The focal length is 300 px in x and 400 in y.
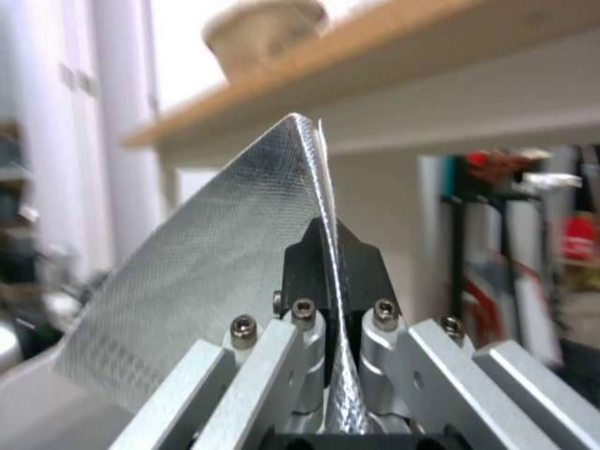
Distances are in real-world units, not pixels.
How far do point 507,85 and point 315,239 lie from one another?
0.20 m

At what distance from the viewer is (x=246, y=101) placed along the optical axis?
1.163 ft

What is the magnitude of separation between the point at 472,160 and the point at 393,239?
0.30m

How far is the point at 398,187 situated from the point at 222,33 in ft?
2.32

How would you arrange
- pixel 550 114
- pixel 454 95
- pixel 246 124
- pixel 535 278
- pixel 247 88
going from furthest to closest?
pixel 535 278 > pixel 246 124 > pixel 247 88 > pixel 454 95 > pixel 550 114

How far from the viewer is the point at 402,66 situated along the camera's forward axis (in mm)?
244

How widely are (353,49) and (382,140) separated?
0.10 m

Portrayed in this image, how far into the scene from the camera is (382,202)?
1007 mm

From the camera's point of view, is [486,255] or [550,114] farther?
[486,255]

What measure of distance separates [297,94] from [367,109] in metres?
0.07

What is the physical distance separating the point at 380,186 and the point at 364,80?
75.4 cm

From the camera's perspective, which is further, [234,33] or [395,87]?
[234,33]

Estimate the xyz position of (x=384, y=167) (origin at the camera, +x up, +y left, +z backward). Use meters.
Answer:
(0.143, -0.268, -0.979)

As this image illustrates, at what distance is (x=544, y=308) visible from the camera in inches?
37.82

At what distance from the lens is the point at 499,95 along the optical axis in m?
0.23

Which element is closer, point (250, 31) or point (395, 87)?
point (395, 87)

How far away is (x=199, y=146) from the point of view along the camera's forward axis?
62.4 cm

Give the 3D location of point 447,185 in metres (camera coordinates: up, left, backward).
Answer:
(0.104, -0.493, -1.022)

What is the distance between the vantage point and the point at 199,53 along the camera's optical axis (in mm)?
1344

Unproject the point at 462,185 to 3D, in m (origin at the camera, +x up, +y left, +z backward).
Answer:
(0.096, -0.502, -0.943)

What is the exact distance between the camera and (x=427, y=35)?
19.5 centimetres

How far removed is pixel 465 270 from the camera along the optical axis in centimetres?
98.0

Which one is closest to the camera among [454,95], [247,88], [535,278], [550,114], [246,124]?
[550,114]
